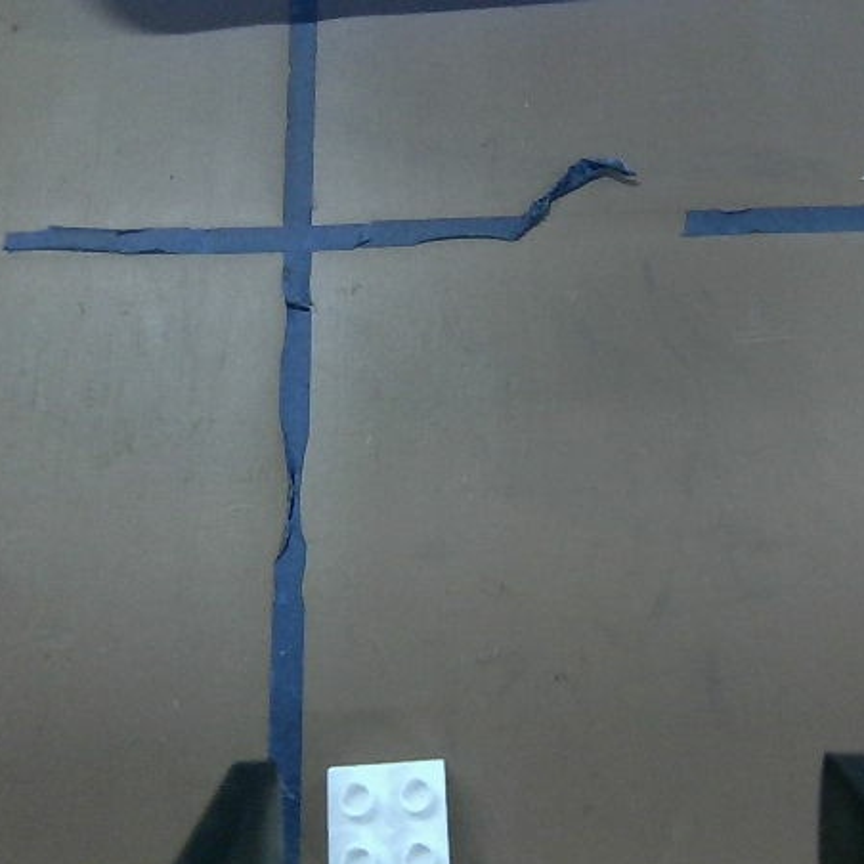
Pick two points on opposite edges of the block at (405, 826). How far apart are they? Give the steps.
Actual size ≈ 3.1 cm
Opposite edges: (330, 830), (446, 824)
Apparent size = √((446 − 330)² + (830 − 824)²) = 116 px
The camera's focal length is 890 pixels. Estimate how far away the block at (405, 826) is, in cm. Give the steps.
Depth = focal length × actual size ÷ apparent size = 890 × 3.1 ÷ 116 = 23.8 cm
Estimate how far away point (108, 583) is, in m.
0.27
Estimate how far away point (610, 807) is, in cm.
25.4
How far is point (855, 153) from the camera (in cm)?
31.6
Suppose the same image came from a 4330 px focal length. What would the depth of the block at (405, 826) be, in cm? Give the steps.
Depth = focal length × actual size ÷ apparent size = 4330 × 3.1 ÷ 116 = 115.7 cm
